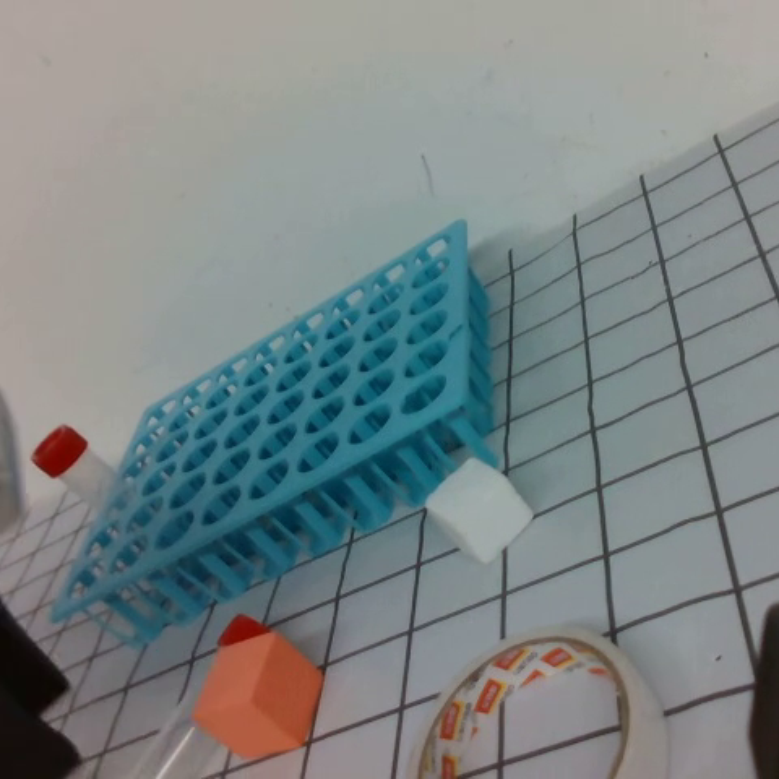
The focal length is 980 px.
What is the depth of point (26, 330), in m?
0.735
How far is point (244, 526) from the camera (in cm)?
48.6
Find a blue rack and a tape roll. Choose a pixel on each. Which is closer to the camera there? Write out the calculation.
Blue rack: pixel (296, 445), depth ≈ 49.9 cm
Tape roll: pixel (526, 658), depth ≈ 35.3 cm
Depths: 35.3 < 49.9
Answer: tape roll
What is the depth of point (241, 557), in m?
0.503
